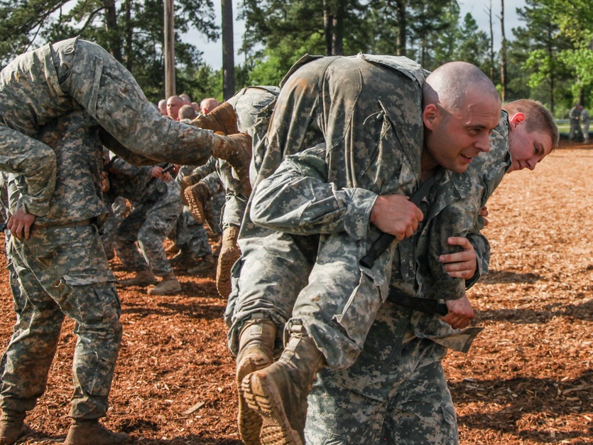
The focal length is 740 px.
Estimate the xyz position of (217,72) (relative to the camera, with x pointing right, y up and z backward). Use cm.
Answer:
(-665, 1268, -6249)

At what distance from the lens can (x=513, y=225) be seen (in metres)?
11.4

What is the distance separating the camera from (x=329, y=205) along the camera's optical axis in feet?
8.28

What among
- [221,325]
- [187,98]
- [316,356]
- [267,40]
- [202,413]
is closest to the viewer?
[316,356]

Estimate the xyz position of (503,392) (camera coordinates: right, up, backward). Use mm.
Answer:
(1440, -1180, -5155)

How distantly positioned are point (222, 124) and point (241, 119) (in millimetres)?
166

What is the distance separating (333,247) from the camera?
8.53 ft

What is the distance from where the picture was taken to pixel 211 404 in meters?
5.15

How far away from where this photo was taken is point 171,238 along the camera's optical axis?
11.1m

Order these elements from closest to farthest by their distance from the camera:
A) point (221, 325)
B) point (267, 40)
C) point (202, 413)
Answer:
1. point (202, 413)
2. point (221, 325)
3. point (267, 40)

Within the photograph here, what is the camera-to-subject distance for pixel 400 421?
2909mm

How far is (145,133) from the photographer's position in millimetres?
3975

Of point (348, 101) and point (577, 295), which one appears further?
point (577, 295)

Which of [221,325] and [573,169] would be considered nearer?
[221,325]

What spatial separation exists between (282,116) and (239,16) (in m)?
28.2

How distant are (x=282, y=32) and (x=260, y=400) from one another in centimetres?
3185

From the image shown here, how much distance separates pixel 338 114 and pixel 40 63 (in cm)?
209

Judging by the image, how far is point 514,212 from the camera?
1258 centimetres

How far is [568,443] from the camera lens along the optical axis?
4.37 meters

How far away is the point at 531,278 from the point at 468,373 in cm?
311

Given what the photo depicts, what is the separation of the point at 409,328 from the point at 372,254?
1.73ft

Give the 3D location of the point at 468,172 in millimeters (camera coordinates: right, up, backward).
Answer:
(662, 193, -2847)
